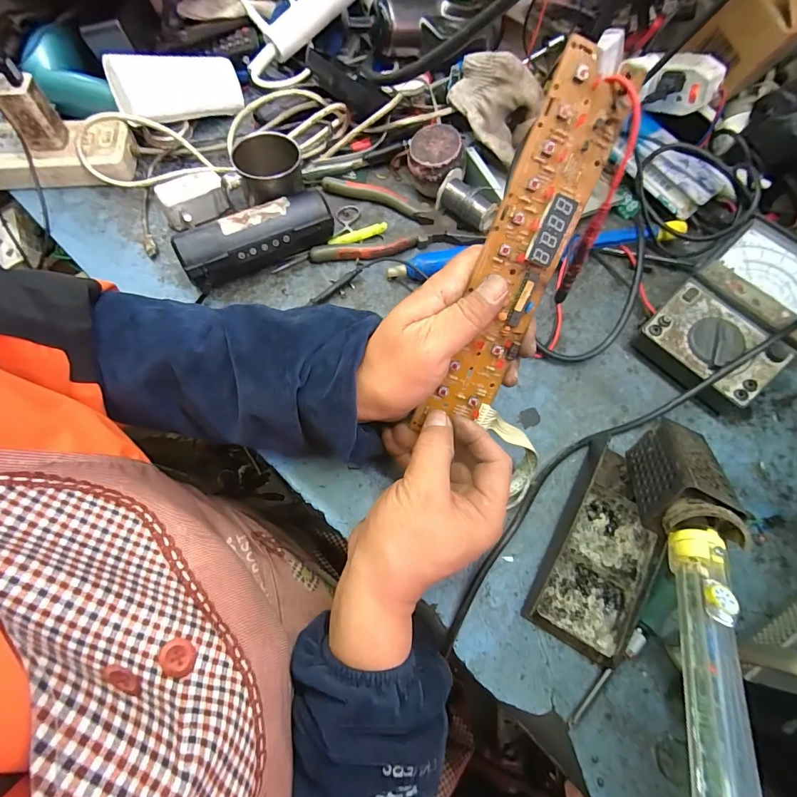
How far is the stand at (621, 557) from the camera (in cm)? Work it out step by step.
Edge pixels: (525, 618), (708, 444)
Physical span ≈ 17.1 cm
Span in pixels = √((708 - 525)² + (618 - 444)²) = 253 px
Focal length ≈ 410 px
Distance from the camera = focal length · physical span / span in pixels = 410 · 17.1 / 253 = 27.7 cm
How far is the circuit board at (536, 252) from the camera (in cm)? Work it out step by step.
Edge pixels: (584, 37), (419, 427)
Physical span ≈ 27.2 cm
Span in pixels = √((584 - 419)² + (427 - 37)²) = 423 px
Distance from the camera = focal length · physical span / span in pixels = 410 · 27.2 / 423 = 26.4 cm
